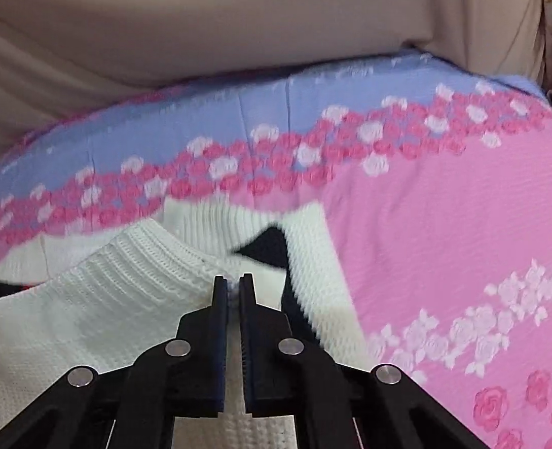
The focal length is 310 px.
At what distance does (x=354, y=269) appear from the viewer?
275 millimetres

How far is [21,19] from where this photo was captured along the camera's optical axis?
12.40 inches

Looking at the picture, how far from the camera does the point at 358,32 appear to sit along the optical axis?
43.4 cm

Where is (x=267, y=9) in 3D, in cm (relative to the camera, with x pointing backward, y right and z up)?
(-39.1, -0.2, 31.8)

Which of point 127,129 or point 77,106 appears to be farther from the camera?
point 77,106

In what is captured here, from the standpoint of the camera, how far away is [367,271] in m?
0.272

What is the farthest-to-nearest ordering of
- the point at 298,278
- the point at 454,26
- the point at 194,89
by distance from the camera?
the point at 194,89 → the point at 454,26 → the point at 298,278

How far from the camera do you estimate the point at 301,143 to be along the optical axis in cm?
39.0

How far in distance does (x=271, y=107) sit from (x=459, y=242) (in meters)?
0.316

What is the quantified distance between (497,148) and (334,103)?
0.248 meters

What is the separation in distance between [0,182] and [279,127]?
1.886ft

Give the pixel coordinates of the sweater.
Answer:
(37, 353)

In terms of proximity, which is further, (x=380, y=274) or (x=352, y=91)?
(x=352, y=91)

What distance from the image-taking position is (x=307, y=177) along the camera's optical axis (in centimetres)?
35.3

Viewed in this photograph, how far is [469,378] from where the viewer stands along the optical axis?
19.7 cm

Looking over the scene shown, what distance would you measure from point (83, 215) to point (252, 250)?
26.0 cm

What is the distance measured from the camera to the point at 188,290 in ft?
0.468

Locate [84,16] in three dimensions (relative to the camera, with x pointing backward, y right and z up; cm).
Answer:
(-34.5, -29.1, 32.9)
